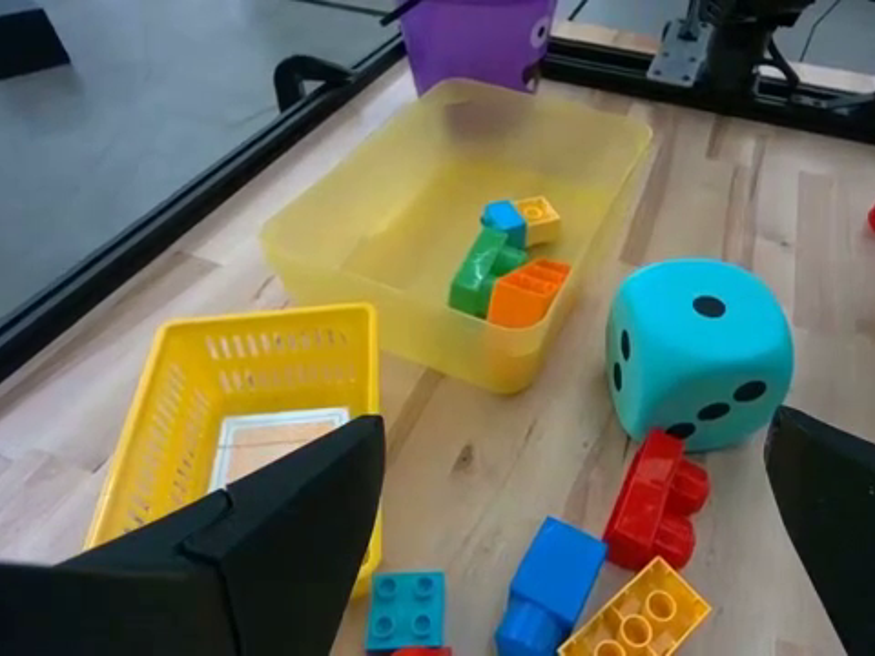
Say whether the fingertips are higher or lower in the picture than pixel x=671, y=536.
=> higher
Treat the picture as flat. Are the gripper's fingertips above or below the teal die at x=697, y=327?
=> below
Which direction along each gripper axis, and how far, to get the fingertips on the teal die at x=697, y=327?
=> right by 7.6 cm; down by 4.2 cm; forward by 18.0 cm
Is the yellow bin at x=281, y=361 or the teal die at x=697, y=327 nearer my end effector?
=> the teal die
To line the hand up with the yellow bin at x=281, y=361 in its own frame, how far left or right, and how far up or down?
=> left by 14.7 cm; down by 7.3 cm
